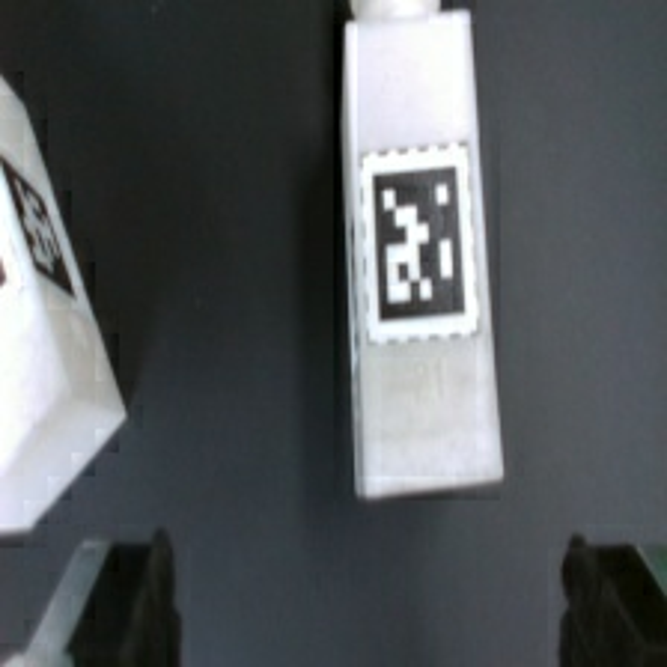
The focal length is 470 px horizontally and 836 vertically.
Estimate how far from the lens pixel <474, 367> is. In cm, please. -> 10.7 centimeters.
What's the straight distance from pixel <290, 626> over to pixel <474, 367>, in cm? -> My estimate is 6.3 centimeters.
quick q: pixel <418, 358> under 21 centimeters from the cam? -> yep
